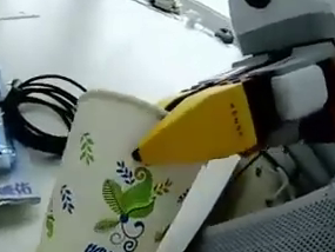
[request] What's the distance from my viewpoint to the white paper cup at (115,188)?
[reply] 0.09 meters.
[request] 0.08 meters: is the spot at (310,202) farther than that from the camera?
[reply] Yes.
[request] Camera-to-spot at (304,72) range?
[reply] 0.10 meters.
